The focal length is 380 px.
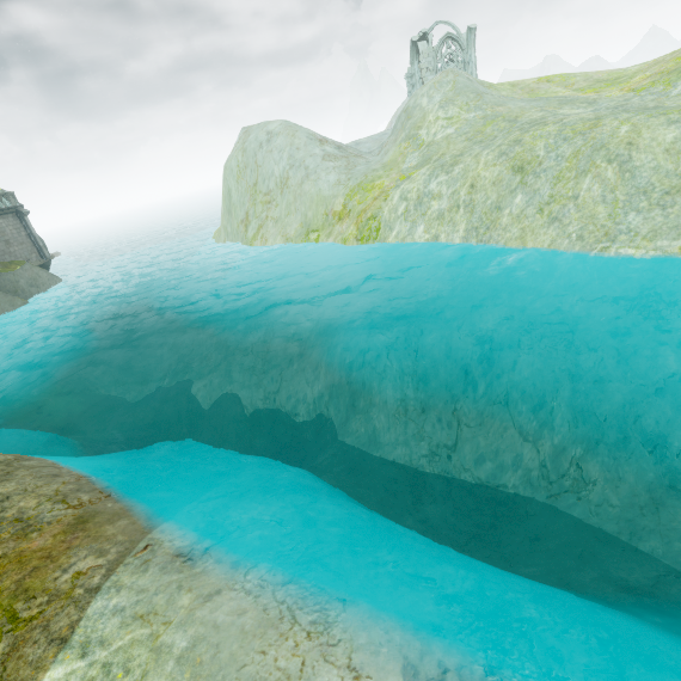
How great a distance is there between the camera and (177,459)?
10551 millimetres

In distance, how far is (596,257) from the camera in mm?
12883

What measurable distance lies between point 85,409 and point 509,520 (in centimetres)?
2632

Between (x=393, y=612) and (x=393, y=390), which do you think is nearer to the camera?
(x=393, y=612)

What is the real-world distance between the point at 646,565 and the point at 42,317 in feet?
137

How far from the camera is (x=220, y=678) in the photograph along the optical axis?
169 inches

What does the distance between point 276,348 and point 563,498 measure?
16.3 meters

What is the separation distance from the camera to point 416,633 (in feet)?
15.2

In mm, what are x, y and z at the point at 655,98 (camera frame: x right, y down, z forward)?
(14883, -11451, 18038)

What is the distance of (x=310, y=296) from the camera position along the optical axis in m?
23.1

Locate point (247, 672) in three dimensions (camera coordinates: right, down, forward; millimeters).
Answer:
(-1030, 3682, 4301)

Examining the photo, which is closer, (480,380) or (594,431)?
(594,431)

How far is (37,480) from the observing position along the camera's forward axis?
7.92m

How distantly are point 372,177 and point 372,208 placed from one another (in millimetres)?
3397

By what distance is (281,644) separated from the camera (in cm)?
456

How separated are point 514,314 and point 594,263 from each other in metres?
2.95

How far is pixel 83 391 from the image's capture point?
88.8 ft

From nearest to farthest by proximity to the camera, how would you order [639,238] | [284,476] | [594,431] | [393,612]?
[393,612] → [284,476] → [594,431] → [639,238]

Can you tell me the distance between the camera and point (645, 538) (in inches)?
374

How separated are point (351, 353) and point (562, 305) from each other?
27.7 feet

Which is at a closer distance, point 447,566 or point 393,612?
point 393,612

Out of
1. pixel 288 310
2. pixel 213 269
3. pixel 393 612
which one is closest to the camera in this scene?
pixel 393 612

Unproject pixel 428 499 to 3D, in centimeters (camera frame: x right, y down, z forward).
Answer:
(307, 557, 1351)
